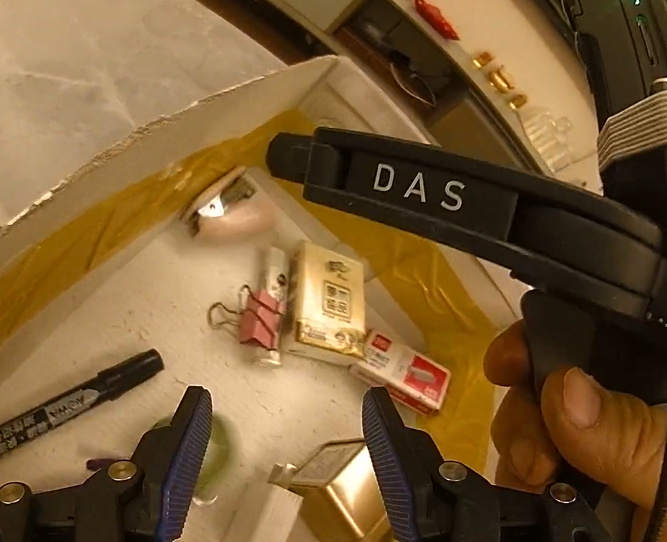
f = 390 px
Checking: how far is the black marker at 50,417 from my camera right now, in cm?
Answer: 13.0 cm
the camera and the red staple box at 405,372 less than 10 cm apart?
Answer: no
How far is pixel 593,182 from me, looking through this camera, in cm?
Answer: 156.8 cm
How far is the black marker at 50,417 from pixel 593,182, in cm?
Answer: 208.2 cm
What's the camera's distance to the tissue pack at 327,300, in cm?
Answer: 25.0 cm
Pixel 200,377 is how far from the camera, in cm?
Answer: 20.1 cm
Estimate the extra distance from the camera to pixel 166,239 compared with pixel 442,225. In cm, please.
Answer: 14.5 cm
